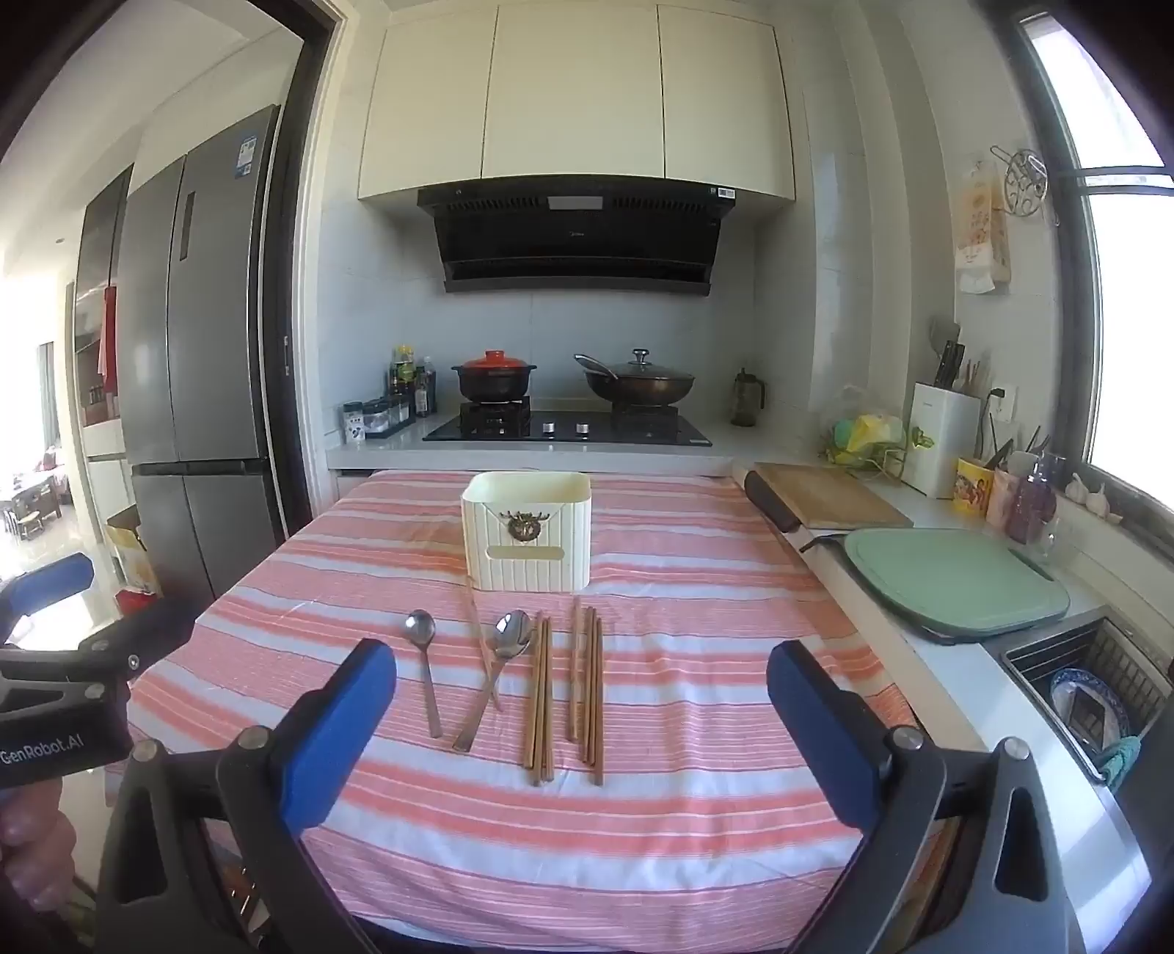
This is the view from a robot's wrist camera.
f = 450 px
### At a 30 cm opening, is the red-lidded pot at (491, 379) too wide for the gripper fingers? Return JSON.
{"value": false}

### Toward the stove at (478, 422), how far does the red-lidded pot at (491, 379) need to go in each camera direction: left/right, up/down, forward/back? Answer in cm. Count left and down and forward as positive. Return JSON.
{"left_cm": 4.1, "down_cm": 11.6, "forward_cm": 4.2}

